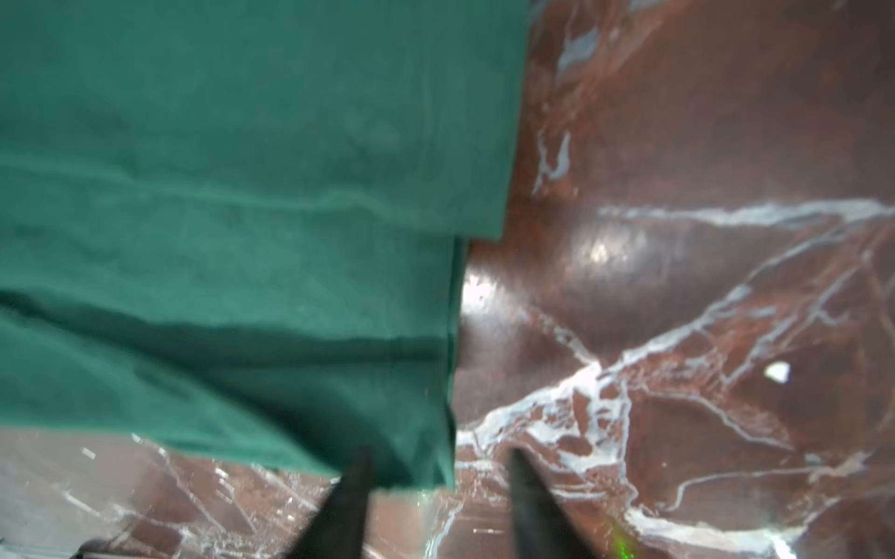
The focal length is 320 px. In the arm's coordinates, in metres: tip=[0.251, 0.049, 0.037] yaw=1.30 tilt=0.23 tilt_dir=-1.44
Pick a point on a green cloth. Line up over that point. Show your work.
Green cloth: at (256, 161)
Where the gripper would land: (448, 387)
Gap right in the picture ≈ -0.048 m
Gap up in the picture ≈ 0.075 m
Picture right, in the arm's axes = (cos(yaw), sin(yaw)) = (cos(1.30), sin(1.30)) = (0.267, 0.964)
Picture up, in the arm's axes = (-sin(yaw), cos(yaw)) = (-0.964, 0.267)
Move = gap right × picture right + gap up × picture up = -0.048 × (0.267, 0.964) + 0.075 × (-0.964, 0.267) = (-0.085, -0.026) m
Goal = tip + move = (0.251, 0.049) + (-0.085, -0.026) = (0.166, 0.023) m
Length of the move = √((-0.085)² + (-0.026)²) = 0.089 m
Already lined up (within 0.02 m)? 0.089 ≥ 0.02, so no
